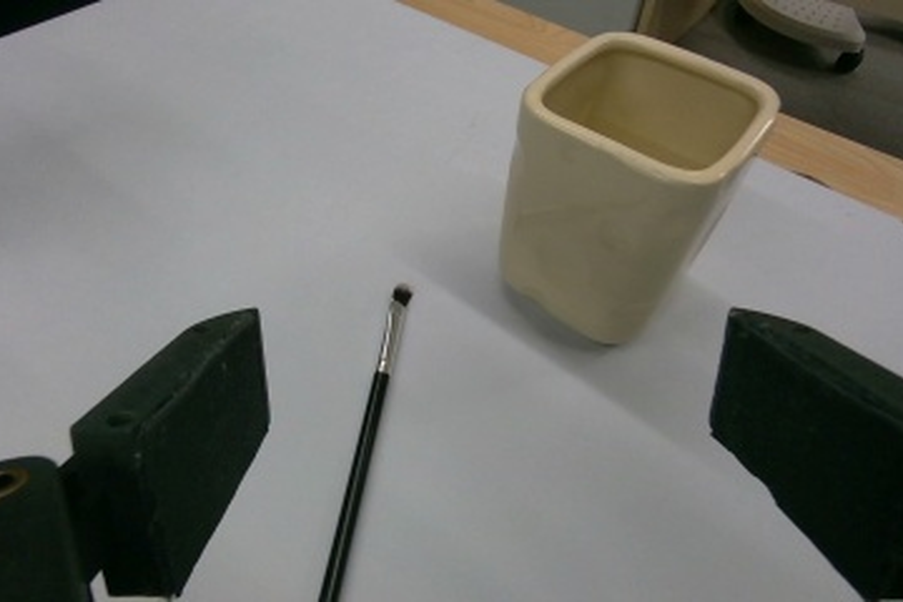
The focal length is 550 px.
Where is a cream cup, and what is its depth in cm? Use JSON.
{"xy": [630, 181], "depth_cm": 18.6}
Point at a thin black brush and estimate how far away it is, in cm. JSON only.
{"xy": [364, 442], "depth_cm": 23.0}
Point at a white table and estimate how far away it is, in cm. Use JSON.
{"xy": [58, 189], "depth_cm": 32.5}
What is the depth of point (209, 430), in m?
0.076
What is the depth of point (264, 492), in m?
0.219
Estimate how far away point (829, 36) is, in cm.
148.5
